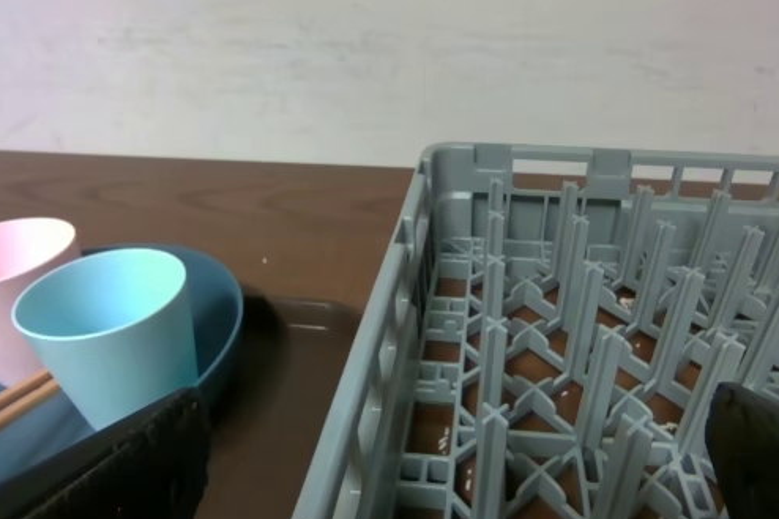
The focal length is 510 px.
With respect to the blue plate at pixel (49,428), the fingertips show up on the right side of the frame.
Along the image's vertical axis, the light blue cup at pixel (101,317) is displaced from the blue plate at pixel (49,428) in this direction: up.
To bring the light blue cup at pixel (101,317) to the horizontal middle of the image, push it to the right.
